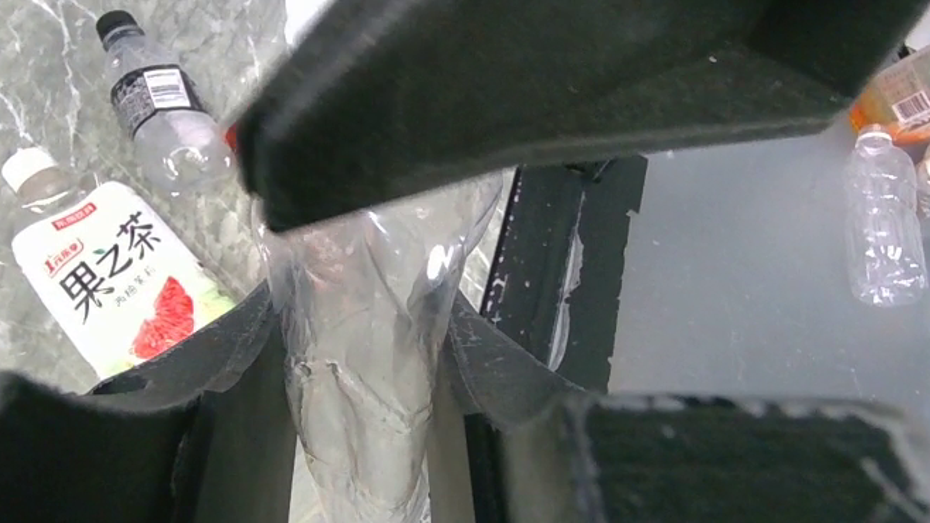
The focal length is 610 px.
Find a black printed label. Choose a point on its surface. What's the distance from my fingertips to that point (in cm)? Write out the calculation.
Where the fingertips would meet: at (367, 276), depth ≈ 14.9 cm
Black printed label: at (154, 88), depth ≈ 42.1 cm
Ahead = object depth − fingertip depth = 42.1 − 14.9 = 27.2 cm
Right of the fingertips ≈ -15.9 cm
Down from the fingertips ≈ -9.8 cm
Straight-line distance = √(ahead² + right² + down²) = √(27.2² + (-15.9)² + (-9.8)²) = 33.0 cm
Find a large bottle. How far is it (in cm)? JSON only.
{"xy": [130, 296], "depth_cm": 34.7}
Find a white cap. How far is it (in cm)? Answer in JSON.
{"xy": [30, 161], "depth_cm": 38.4}
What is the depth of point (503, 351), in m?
0.09
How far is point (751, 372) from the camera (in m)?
0.54
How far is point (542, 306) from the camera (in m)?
0.51
